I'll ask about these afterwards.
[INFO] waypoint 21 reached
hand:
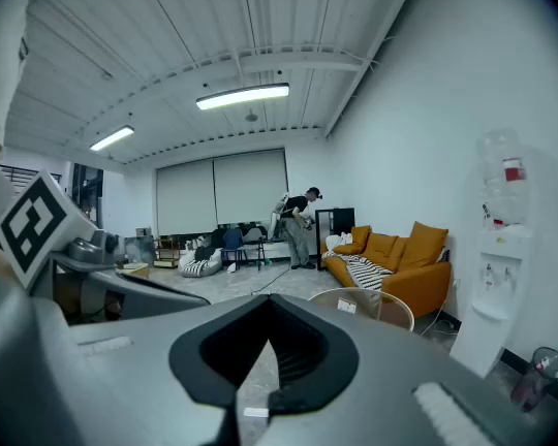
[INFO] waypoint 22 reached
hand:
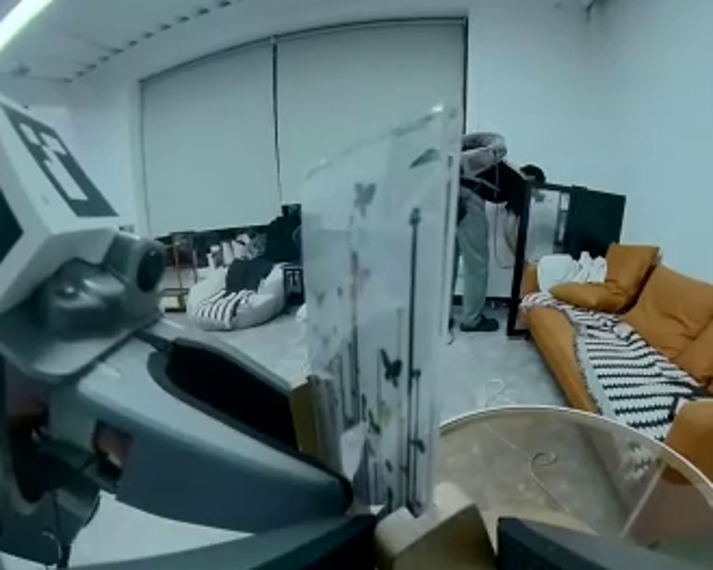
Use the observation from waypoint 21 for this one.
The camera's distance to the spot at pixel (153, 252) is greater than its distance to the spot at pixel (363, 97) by 1.6 m.
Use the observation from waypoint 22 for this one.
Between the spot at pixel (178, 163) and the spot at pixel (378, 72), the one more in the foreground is the spot at pixel (378, 72).
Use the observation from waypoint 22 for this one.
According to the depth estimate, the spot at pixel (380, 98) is 2.8 m from the camera.
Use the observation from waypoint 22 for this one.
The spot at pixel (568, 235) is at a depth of 1.8 m.
